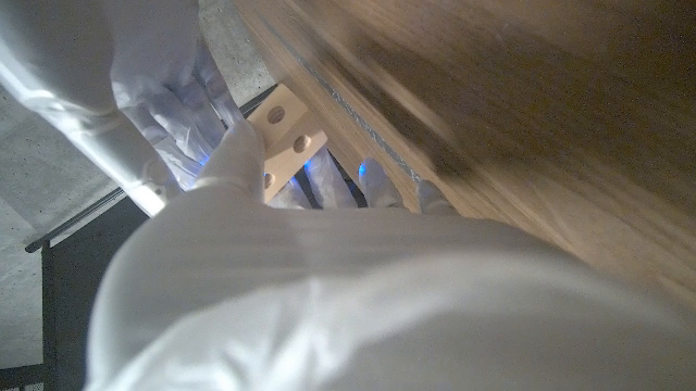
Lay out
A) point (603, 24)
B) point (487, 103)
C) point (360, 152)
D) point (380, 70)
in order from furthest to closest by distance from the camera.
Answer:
point (360, 152) > point (380, 70) > point (487, 103) > point (603, 24)

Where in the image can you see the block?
(285, 133)

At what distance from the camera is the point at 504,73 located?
106mm

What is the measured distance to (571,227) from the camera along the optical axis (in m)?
0.120

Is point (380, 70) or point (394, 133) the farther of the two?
point (394, 133)

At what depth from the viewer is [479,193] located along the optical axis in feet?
0.559

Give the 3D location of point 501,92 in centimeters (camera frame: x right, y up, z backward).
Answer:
(7.4, 4.7, -11.2)

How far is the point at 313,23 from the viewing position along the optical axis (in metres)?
0.251

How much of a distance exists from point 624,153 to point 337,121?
1.068 feet

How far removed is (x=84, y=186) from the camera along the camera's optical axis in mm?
681

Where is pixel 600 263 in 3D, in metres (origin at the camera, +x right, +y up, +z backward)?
(0.126, -0.027, -0.118)

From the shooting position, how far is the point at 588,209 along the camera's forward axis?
0.107 meters

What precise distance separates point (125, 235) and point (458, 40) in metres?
0.910

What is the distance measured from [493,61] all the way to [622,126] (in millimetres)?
51

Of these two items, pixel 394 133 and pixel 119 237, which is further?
pixel 119 237

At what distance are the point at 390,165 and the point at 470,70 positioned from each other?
17.1cm

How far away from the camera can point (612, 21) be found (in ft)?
0.229

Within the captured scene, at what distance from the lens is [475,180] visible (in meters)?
0.166
